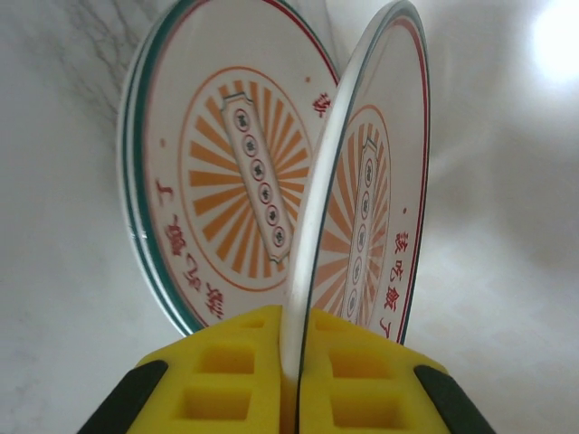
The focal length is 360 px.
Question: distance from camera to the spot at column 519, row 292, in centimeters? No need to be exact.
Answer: Depth: 33 centimeters.

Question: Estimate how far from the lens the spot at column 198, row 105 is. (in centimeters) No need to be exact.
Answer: Approximately 16 centimeters.

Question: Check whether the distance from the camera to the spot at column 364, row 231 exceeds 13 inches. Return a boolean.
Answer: False

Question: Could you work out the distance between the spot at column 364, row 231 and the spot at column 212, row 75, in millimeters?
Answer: The distance is about 102 millimeters.

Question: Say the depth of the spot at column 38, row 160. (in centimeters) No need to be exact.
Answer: Somewhere near 12 centimeters.

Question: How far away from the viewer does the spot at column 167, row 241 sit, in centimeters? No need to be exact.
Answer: It's roughly 13 centimeters from the lens.

